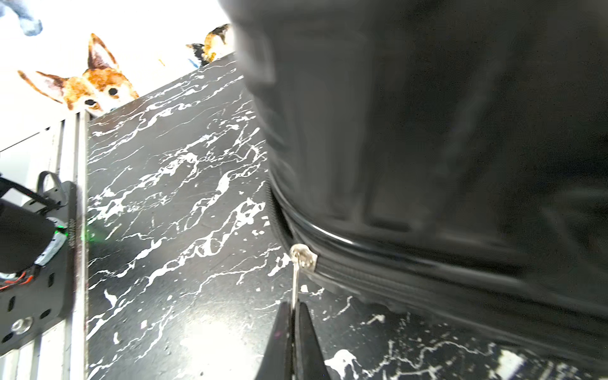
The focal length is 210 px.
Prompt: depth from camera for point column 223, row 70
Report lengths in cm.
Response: It's 42.5cm away.

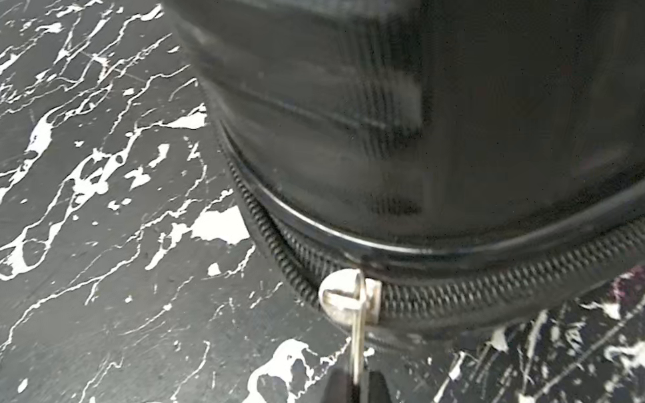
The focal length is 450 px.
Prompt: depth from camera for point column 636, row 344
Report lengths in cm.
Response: It's 17.8cm away.

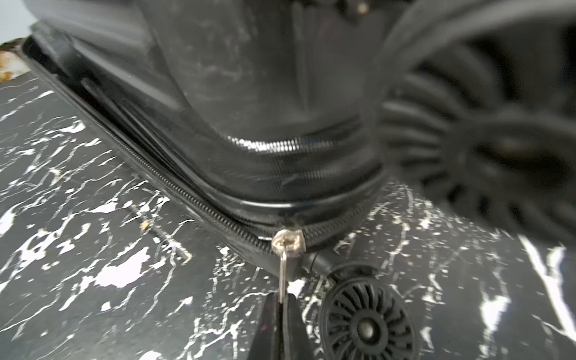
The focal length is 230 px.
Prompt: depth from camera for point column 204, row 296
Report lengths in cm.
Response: It's 18.0cm away.

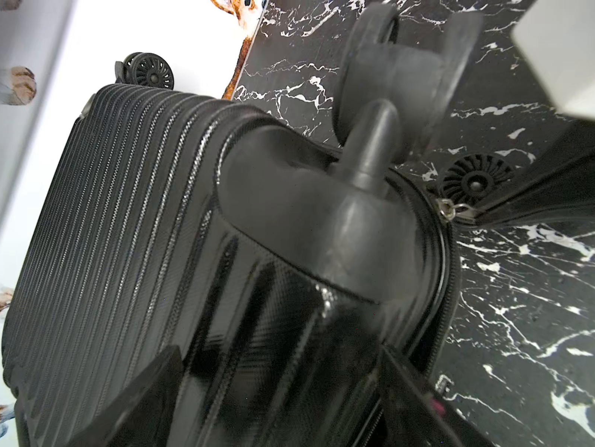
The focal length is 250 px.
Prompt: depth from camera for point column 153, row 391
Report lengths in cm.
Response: It's 7.2cm away.

